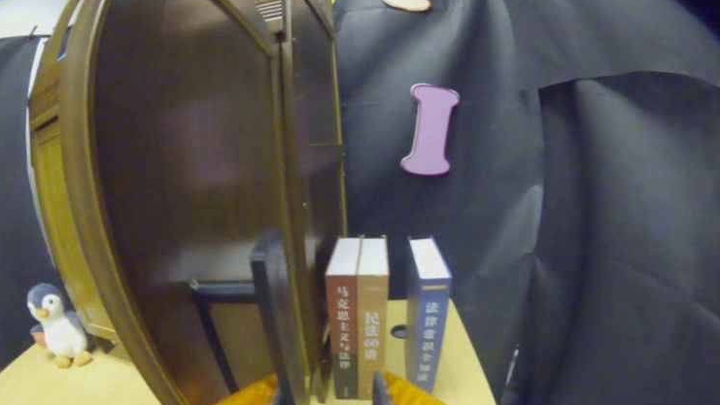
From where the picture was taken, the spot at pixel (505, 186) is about 87.7 centimeters away.
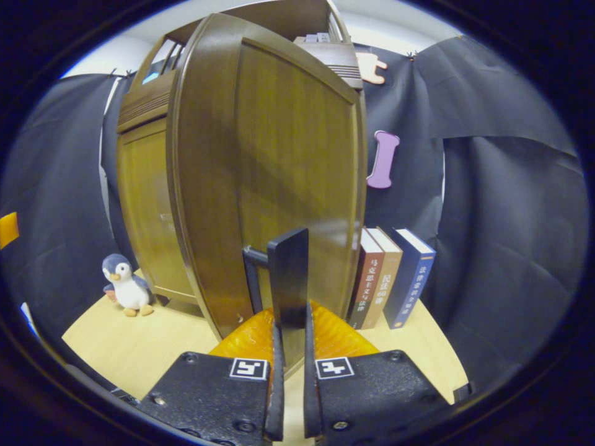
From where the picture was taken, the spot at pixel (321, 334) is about 9.4 centimeters away.
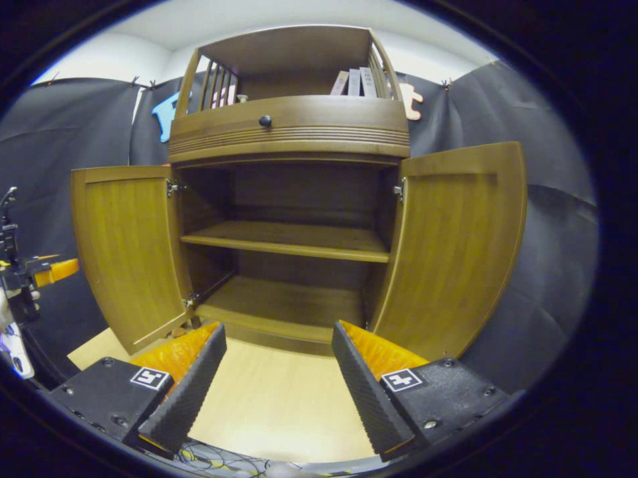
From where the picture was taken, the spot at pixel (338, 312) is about 63.3 centimeters away.
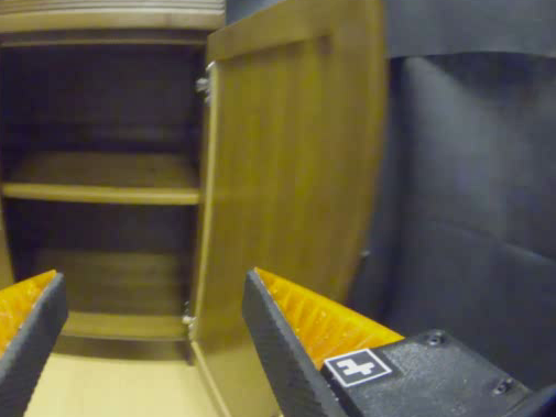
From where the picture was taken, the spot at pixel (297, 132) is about 22.3 centimeters away.
